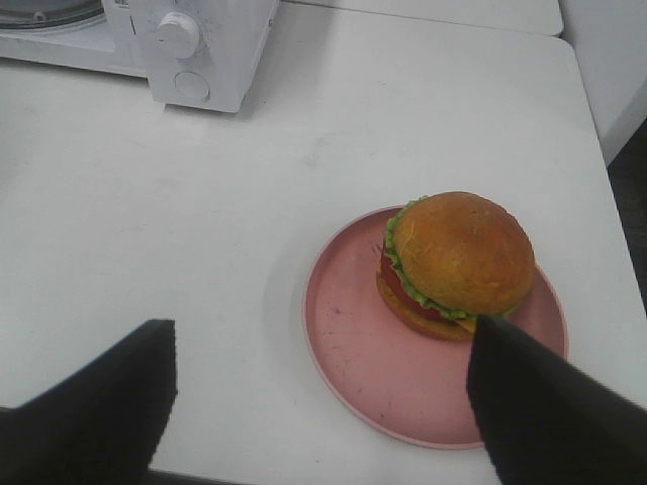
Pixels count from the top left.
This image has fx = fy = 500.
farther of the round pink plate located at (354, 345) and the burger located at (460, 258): the round pink plate
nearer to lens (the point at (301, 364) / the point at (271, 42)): the point at (301, 364)
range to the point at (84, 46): 21 inches
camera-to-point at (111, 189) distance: 19 inches
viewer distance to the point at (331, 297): 17 inches
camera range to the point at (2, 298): 17 inches
